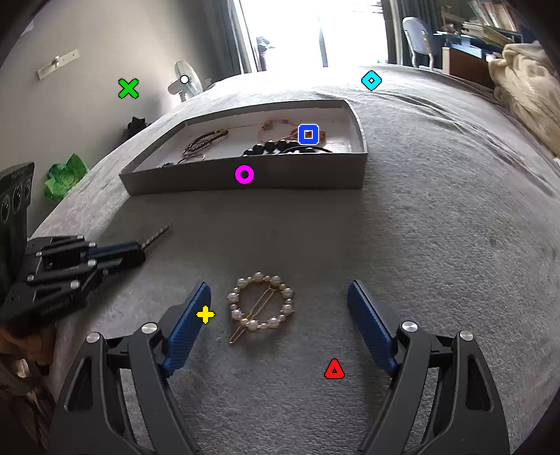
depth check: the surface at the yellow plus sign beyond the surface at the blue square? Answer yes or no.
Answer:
no
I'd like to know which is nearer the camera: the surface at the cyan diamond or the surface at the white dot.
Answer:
surface at the cyan diamond
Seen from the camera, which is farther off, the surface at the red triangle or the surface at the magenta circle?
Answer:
surface at the magenta circle
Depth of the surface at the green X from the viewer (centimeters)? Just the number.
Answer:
109.1
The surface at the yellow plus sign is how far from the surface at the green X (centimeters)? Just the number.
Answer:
187.8
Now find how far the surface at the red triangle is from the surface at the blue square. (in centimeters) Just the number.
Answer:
24.9
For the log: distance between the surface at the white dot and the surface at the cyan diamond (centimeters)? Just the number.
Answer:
153.9
